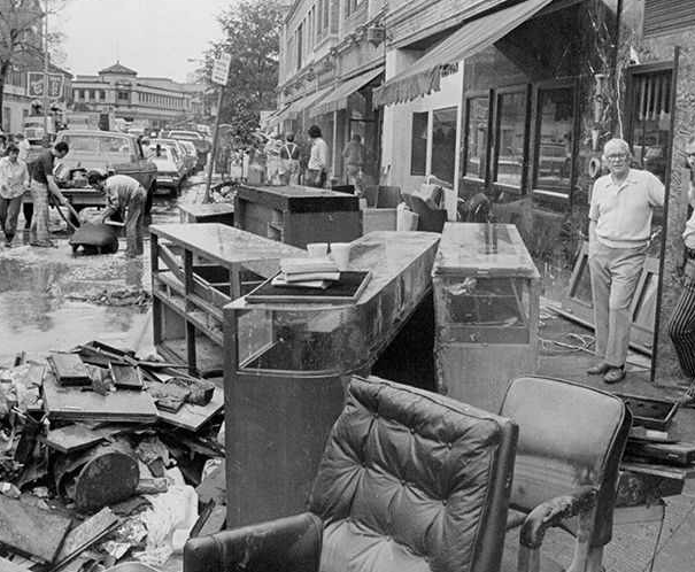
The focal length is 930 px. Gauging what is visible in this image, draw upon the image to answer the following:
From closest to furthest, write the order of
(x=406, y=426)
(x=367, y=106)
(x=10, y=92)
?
(x=406, y=426) → (x=367, y=106) → (x=10, y=92)

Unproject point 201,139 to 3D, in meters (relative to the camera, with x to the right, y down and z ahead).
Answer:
(-8.05, -8.08, 51.32)

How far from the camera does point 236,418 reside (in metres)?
4.19

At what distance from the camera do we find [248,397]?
4.15m

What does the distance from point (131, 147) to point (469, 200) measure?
11825 millimetres

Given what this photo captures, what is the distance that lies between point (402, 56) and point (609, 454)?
16099 millimetres

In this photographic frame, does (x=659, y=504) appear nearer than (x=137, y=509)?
Yes

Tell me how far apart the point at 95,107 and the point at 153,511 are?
3677 centimetres

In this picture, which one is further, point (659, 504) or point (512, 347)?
point (512, 347)

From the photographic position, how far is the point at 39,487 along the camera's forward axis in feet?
16.2

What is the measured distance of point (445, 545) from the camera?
2.77 meters

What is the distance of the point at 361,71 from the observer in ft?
78.4

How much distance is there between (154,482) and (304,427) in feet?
4.46

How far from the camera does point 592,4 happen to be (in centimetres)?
923

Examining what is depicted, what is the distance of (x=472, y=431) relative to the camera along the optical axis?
2.80m

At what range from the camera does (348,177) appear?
18611mm

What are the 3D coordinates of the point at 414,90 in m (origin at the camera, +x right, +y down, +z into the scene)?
(0.77, -2.26, 10.76)

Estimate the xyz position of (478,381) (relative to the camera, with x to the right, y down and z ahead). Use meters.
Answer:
(0.70, 0.51, 5.00)

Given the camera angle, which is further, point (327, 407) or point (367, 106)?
point (367, 106)

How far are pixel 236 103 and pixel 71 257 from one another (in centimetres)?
1545

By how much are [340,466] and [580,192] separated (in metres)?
6.96

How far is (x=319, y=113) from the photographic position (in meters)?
22.2

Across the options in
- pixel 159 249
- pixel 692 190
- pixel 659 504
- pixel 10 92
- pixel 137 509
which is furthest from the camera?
pixel 10 92
